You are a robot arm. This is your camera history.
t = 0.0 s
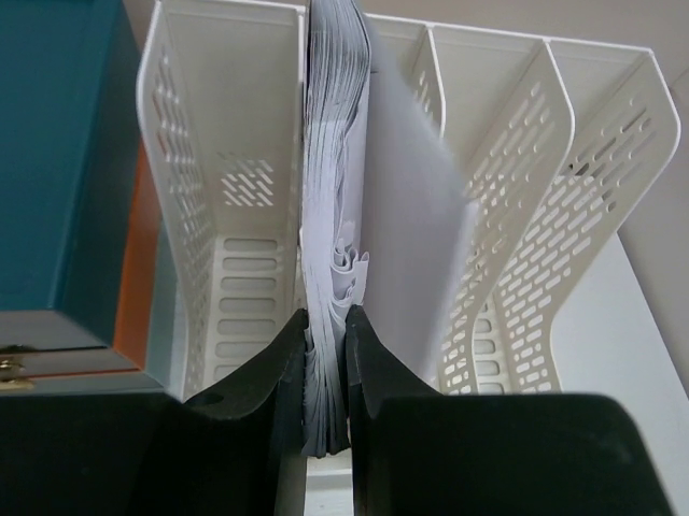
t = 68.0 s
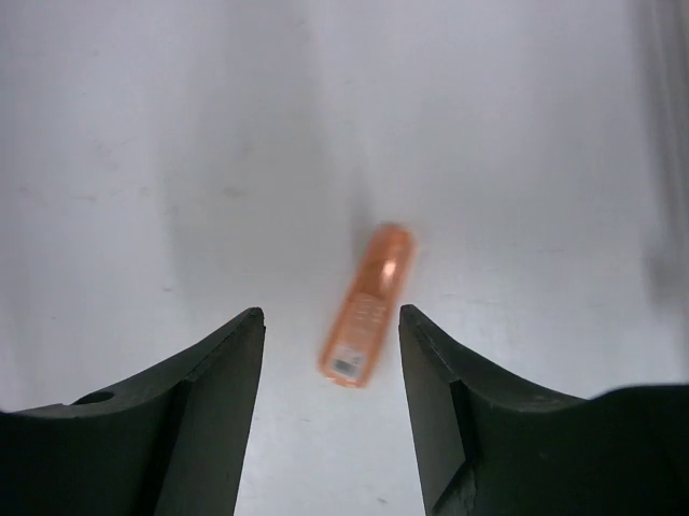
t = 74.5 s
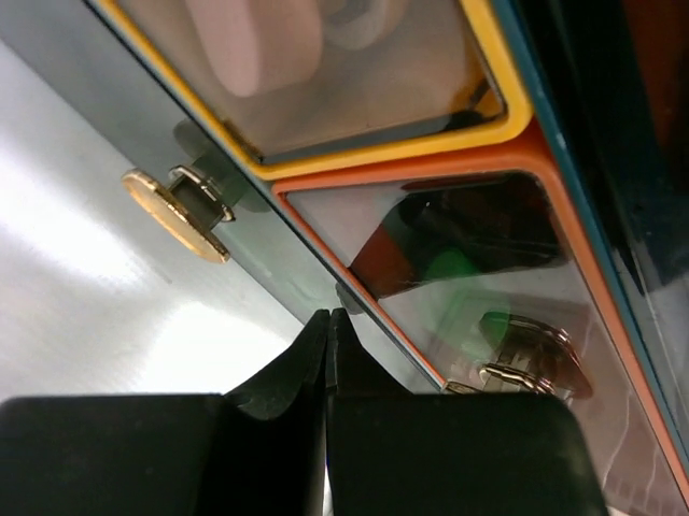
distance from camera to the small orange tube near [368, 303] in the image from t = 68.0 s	8.5 inches
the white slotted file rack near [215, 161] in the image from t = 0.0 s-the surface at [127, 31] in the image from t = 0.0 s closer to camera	The surface at [127, 31] in the image from t = 0.0 s
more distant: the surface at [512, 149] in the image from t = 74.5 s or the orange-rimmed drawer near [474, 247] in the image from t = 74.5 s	The orange-rimmed drawer near [474, 247] in the image from t = 74.5 s
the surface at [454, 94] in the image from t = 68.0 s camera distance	8.7 inches
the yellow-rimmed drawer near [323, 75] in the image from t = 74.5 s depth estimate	2.6 inches
